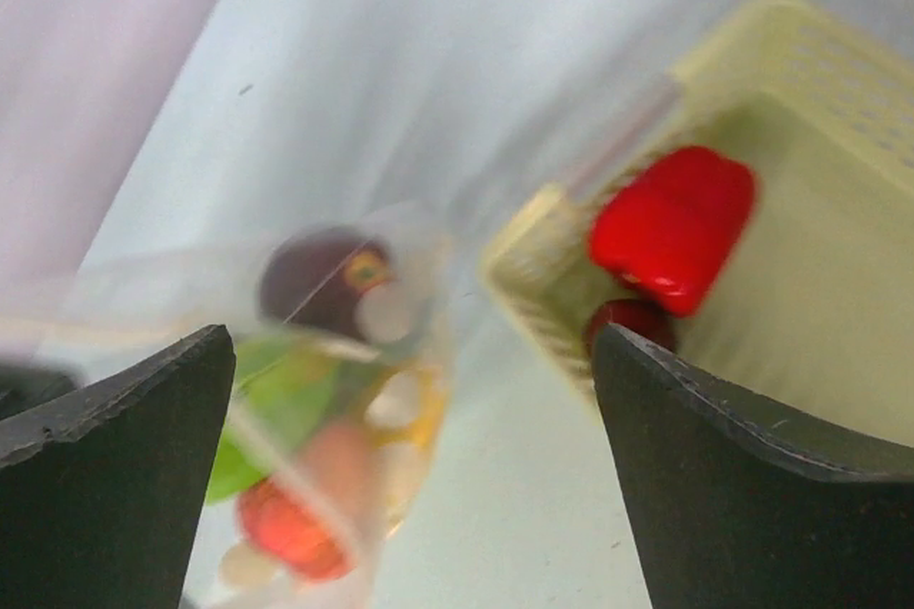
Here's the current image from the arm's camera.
One statement says the red pepper seen at (672, 222) is right of the image centre; another says it is left. Which should be rejected, the second or the first?
the second

Should someone who says the red pepper seen at (672, 222) appears left of the gripper in the wrist camera view be corrected?
yes

